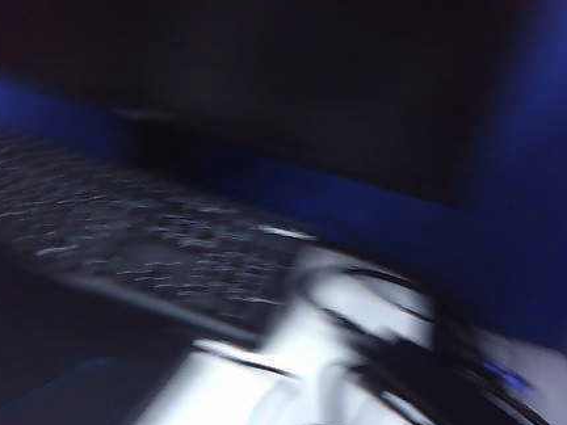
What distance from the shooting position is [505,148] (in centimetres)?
60.9

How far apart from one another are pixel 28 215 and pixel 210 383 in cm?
25.0

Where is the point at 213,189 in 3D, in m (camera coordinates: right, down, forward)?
(-0.085, -0.028, 0.716)

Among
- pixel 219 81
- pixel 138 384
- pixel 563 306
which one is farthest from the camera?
pixel 563 306

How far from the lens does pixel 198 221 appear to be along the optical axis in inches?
22.95

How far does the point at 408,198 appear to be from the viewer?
66.1cm

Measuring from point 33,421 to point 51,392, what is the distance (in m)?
0.03

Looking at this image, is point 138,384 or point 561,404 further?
point 561,404

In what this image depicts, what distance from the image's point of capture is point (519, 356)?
0.69m

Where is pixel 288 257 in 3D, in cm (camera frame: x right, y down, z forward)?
(0.4, 4.3, 56.1)

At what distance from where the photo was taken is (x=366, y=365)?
47.6cm

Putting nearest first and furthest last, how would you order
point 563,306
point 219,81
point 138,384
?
point 138,384
point 219,81
point 563,306

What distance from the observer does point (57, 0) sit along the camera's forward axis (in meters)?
0.54

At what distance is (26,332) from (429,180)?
34.5 centimetres

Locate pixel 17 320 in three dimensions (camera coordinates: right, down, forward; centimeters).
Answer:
(-19.5, 7.9, 43.2)

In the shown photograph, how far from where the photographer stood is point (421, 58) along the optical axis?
484 mm

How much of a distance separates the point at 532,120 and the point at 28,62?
49.1 cm

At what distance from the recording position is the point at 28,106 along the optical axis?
2.453 ft

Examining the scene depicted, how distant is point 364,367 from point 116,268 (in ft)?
0.76

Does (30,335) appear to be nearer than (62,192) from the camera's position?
Yes

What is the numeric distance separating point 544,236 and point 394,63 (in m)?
0.28

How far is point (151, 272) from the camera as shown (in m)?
0.53
